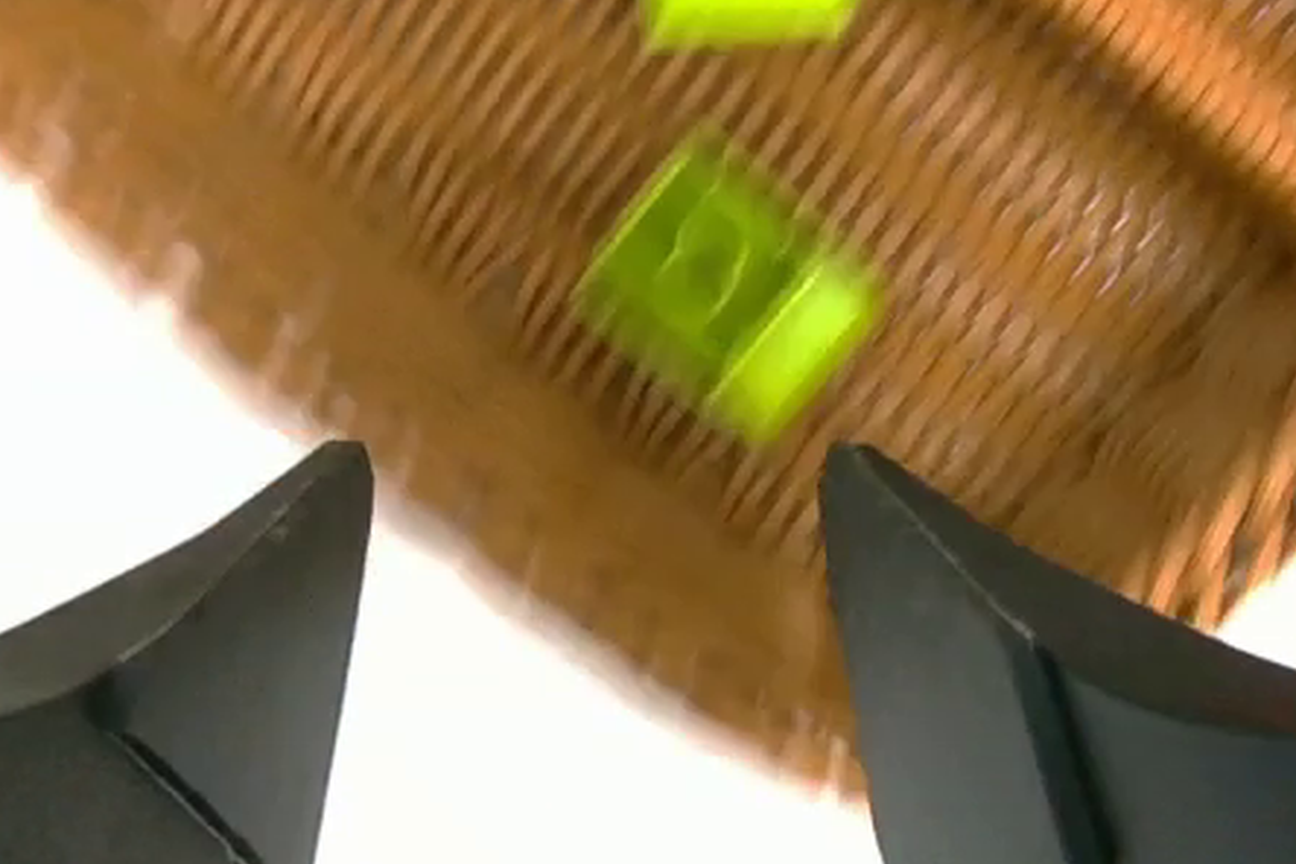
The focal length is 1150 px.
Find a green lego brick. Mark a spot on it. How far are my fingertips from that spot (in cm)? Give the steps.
Where the fingertips would meet: pixel (591, 470), depth ~ 14.9 cm
Green lego brick: pixel (713, 281), depth ~ 20.6 cm
Ahead = object depth - fingertip depth = 20.6 - 14.9 = 5.7 cm
Right of the fingertips ~ 2.1 cm
Down from the fingertips ~ -2.5 cm
Total distance = sqrt(ahead**2 + right**2 + down**2) = sqrt(5.7**2 + 2.1**2 + (-2.5)**2) = 6.6 cm
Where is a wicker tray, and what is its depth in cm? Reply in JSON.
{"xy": [1171, 179], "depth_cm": 20.8}
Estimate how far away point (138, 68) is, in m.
0.219
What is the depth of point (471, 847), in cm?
26.7
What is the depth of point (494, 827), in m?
0.264
